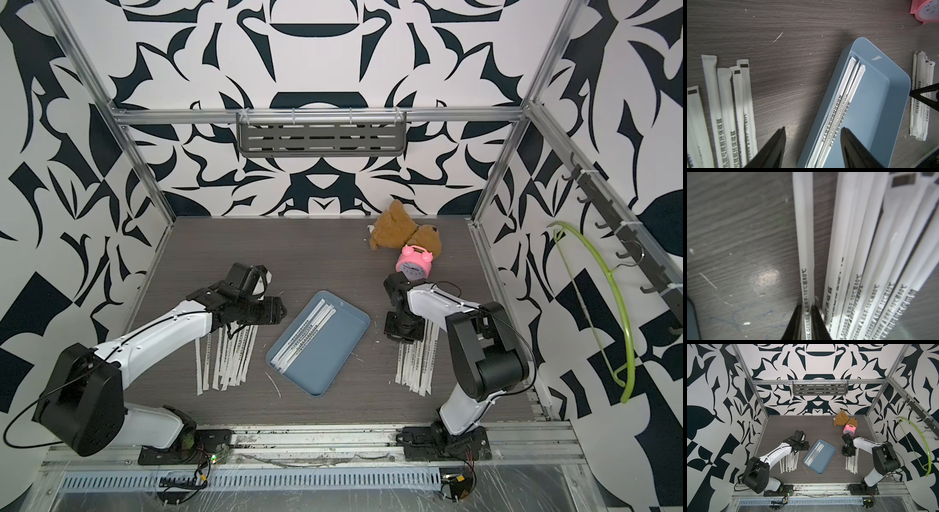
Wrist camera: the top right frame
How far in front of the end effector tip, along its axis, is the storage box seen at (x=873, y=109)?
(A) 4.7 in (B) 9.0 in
A
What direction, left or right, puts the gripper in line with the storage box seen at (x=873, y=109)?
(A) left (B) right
B
